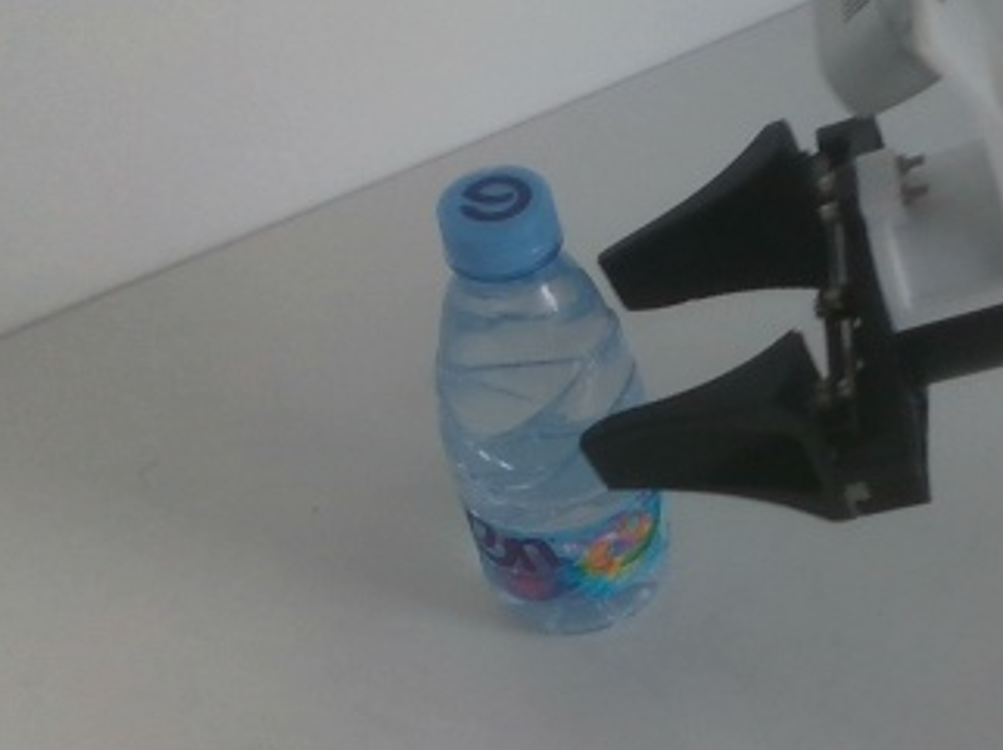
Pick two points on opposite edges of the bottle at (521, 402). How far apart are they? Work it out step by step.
Real size ≈ 6.2 cm
Endpoints: (440, 417), (639, 381)
Apparent size = sqrt((639 - 440)^2 + (417 - 381)^2) = 202 px
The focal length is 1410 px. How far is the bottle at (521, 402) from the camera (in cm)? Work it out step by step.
Distance = focal length * real size / apparent size = 1410 * 6.2 / 202 = 43.3 cm
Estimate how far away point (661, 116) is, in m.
0.716
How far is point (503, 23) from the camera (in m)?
0.676
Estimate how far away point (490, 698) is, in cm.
47.6
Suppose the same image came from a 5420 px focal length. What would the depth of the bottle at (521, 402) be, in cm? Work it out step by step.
Distance = focal length * real size / apparent size = 5420 * 6.2 / 202 = 166.4 cm
